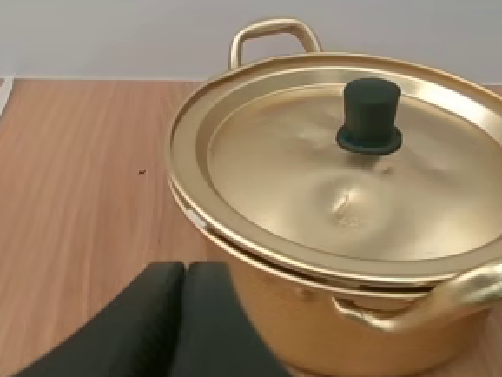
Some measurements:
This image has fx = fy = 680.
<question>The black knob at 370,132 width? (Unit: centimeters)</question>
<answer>2.0 cm</answer>
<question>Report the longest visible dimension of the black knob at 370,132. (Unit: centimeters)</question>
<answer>Roughly 3.1 cm at its longest.</answer>
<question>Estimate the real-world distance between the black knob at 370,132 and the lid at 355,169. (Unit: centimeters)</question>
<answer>That's roughly 1.7 cm.</answer>
